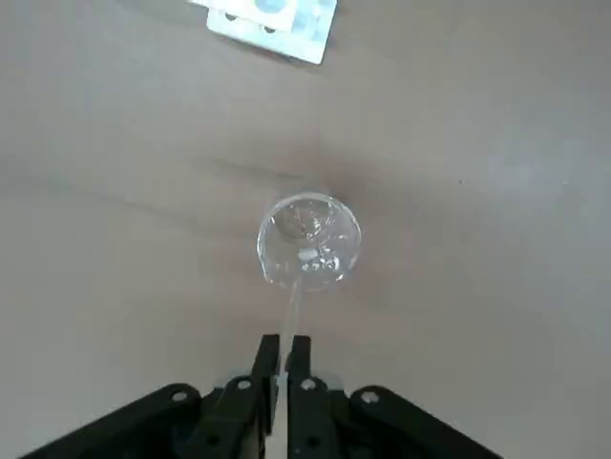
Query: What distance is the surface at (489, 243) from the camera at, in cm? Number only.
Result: 40.2
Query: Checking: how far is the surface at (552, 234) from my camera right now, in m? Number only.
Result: 0.405
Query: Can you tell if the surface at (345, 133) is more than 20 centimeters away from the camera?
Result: Yes.
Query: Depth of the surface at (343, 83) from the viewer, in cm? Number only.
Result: 33.9
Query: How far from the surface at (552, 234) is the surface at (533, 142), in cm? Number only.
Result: 10.7
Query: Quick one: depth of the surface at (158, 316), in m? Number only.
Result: 0.393
